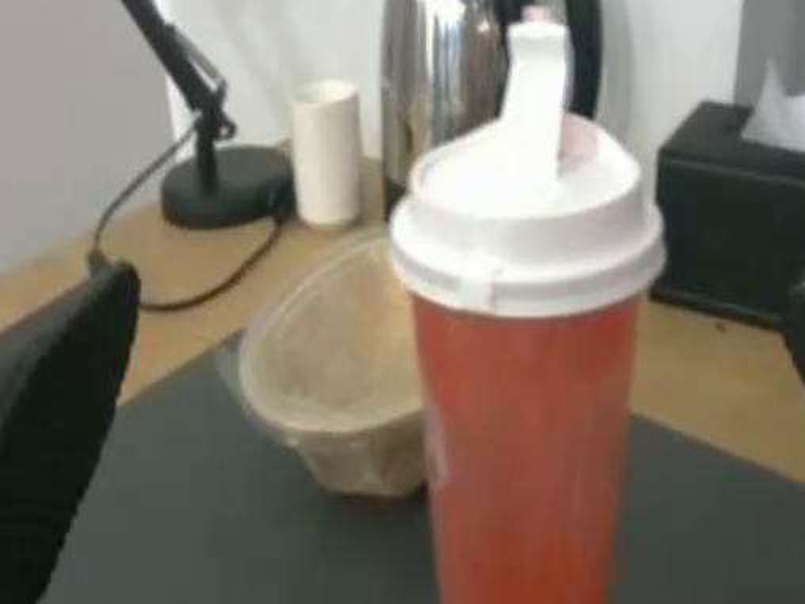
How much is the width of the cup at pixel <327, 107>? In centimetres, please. Around 7 cm, I'd say.
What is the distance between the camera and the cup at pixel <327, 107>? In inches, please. Maybe 29 in.
